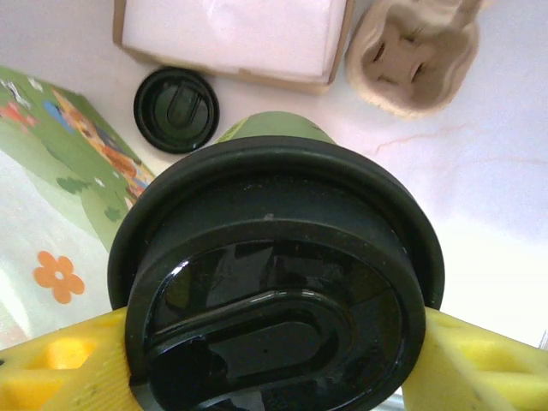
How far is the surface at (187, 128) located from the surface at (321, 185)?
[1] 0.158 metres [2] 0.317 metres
2
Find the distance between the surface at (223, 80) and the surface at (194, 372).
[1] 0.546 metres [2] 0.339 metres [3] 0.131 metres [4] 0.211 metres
2
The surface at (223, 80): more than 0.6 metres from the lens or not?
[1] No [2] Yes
1
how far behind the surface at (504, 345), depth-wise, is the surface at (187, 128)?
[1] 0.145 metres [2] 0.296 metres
2
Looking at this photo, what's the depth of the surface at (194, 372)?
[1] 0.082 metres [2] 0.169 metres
1
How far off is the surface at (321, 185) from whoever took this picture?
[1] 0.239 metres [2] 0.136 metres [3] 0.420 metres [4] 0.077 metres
4
